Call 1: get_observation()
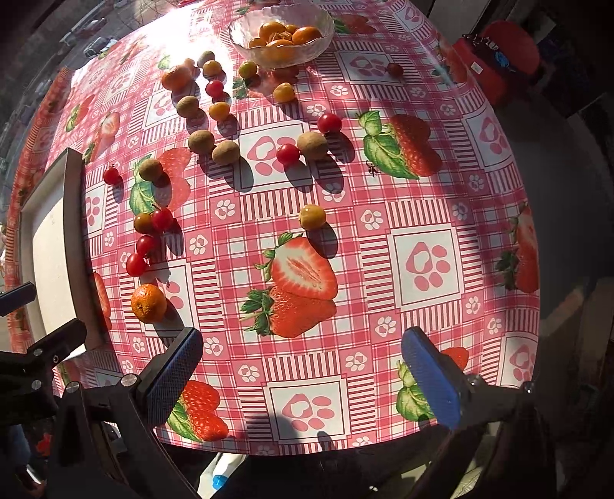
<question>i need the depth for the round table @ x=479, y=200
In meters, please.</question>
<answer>0.186 m.</answer>
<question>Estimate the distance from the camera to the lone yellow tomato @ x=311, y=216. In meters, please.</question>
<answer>0.182 m.</answer>
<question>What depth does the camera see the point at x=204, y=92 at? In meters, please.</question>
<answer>0.212 m.</answer>
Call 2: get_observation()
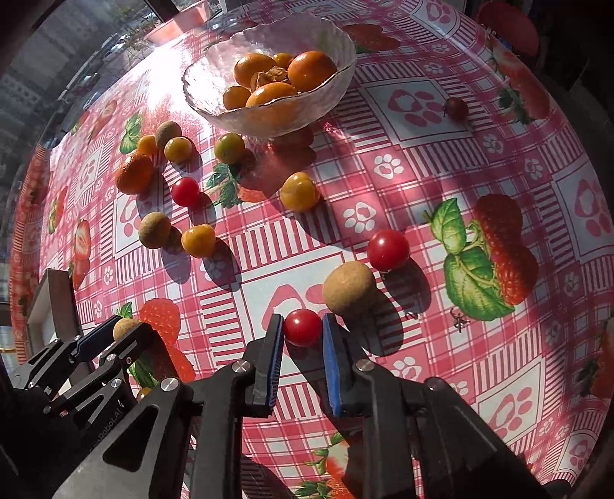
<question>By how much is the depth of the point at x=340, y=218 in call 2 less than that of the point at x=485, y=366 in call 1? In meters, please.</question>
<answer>0.044 m.</answer>
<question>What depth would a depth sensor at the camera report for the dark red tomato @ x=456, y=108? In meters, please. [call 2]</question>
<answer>0.117 m.</answer>
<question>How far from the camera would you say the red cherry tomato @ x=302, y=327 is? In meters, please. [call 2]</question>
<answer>0.109 m.</answer>
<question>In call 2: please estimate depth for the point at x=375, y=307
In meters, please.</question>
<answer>0.125 m.</answer>
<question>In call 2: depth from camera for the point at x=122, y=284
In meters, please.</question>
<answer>0.165 m.</answer>
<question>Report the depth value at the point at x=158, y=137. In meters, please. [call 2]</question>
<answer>0.154 m.</answer>
